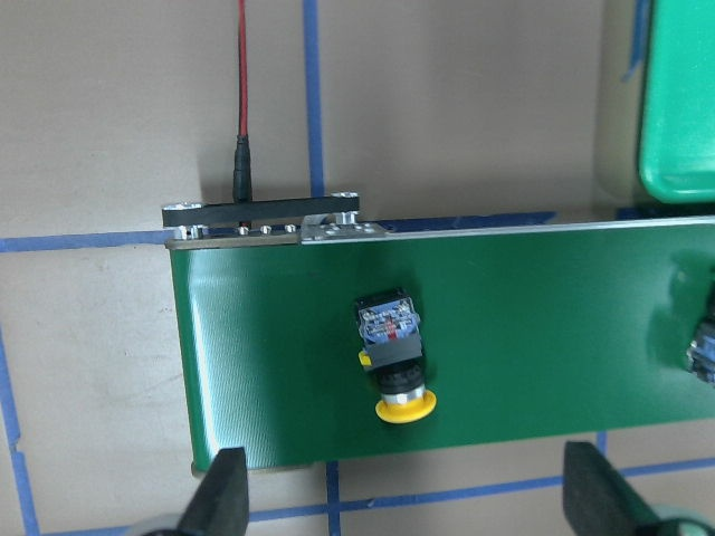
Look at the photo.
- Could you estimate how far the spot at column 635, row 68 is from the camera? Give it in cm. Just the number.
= 39.6
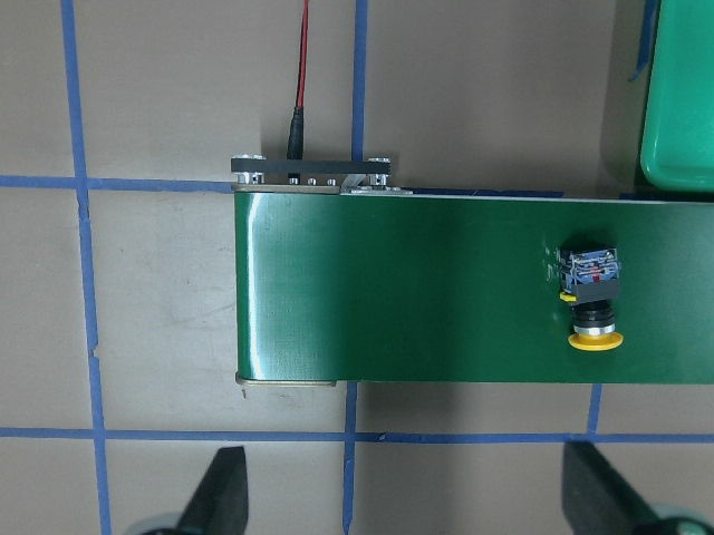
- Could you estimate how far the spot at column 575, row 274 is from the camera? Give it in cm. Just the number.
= 39.5
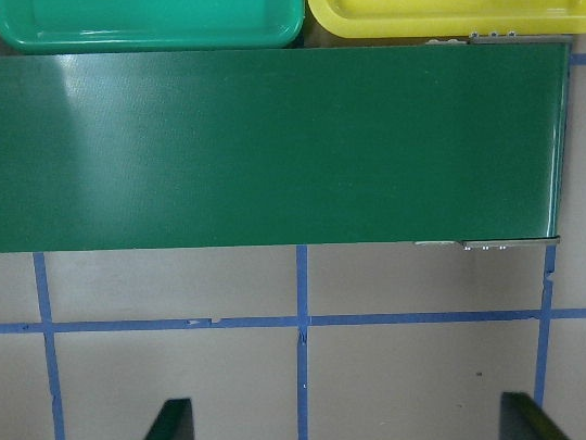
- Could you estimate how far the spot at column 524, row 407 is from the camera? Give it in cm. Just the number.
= 13.0
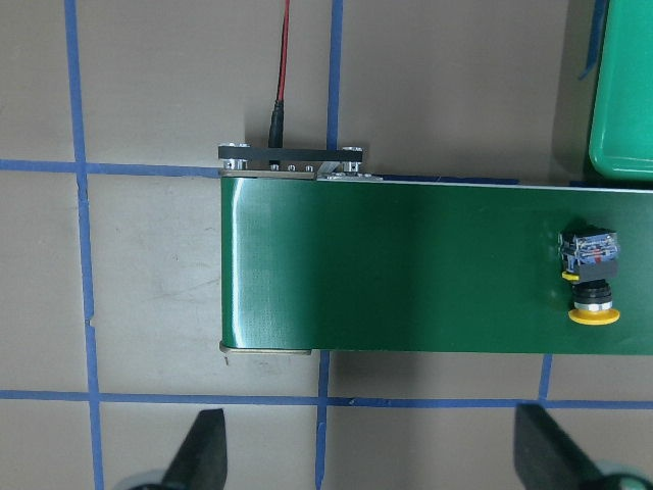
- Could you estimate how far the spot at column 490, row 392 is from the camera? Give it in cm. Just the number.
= 51.8
